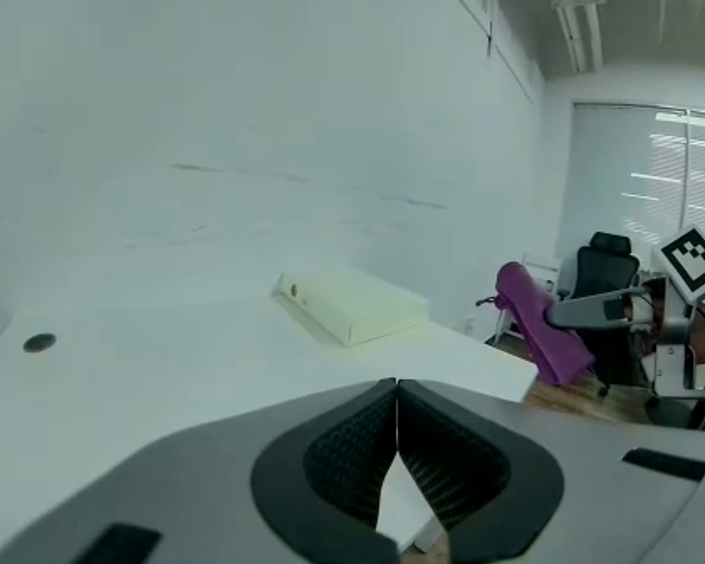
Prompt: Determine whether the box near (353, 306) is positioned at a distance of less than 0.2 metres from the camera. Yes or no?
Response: no

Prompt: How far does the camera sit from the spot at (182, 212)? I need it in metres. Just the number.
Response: 0.518

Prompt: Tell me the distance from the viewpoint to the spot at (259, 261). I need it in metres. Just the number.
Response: 0.662

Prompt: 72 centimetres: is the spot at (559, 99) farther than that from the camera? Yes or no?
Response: yes

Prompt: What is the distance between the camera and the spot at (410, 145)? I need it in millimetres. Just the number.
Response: 875

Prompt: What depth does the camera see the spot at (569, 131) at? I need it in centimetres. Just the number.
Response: 173.5

